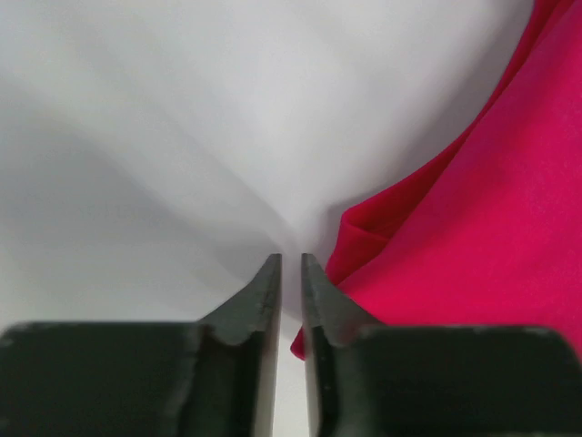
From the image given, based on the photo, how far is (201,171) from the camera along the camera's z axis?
0.489 feet

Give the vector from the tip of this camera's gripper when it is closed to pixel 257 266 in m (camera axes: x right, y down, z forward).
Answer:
(-0.015, 0.003, 0.012)

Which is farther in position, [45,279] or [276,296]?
[45,279]

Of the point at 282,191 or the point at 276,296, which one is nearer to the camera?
the point at 276,296

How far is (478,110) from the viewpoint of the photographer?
0.529 ft

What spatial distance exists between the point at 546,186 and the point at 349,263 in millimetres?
82

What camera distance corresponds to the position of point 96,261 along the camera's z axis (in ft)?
0.49

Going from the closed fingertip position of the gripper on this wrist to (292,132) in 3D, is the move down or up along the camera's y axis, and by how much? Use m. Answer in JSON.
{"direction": "up", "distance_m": 0.055}

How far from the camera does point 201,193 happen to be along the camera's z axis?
0.496 feet

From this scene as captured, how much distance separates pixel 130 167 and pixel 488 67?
0.529 ft

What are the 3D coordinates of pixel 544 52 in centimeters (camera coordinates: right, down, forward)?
(9.5, -6.4, 13.4)

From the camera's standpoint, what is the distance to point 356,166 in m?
0.16

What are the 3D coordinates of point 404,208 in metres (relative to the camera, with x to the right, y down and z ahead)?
(0.051, -0.006, 0.163)

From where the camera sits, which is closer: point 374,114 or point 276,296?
point 276,296

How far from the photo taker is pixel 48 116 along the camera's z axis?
0.14 metres

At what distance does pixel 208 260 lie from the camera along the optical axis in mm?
158

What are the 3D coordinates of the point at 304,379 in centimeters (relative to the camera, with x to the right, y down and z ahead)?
(0.5, 8.0, 17.9)

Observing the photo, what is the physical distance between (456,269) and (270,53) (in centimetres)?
11.4

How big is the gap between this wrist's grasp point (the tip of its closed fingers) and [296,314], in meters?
0.03

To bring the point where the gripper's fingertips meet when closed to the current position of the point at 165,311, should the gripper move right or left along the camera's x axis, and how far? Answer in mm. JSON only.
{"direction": "left", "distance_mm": 57}

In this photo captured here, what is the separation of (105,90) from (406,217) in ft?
0.45

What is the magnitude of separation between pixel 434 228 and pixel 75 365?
13.1cm

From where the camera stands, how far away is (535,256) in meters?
0.14

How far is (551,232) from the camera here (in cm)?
14.1
